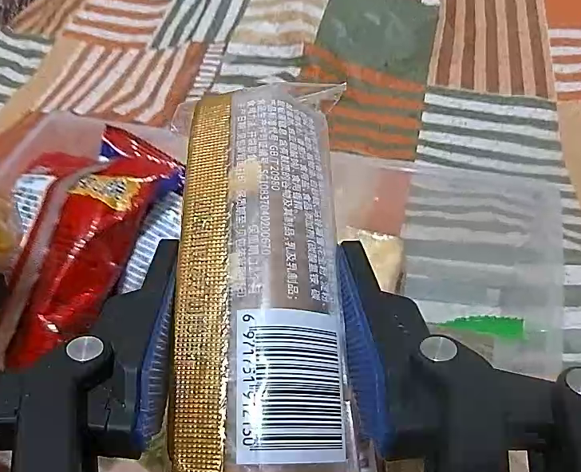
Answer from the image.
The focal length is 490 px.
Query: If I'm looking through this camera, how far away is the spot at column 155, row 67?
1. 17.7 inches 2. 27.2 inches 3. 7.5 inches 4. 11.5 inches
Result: 1. 17.7 inches
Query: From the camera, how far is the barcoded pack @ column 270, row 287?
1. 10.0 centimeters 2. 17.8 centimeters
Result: 1. 10.0 centimeters
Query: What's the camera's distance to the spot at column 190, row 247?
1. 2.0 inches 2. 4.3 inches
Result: 2. 4.3 inches
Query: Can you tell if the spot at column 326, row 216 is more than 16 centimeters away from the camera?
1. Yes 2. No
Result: 2. No
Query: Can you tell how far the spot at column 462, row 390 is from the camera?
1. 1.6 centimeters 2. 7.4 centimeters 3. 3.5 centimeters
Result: 2. 7.4 centimeters
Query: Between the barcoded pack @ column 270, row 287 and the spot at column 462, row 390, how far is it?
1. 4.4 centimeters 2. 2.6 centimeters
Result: 1. 4.4 centimeters
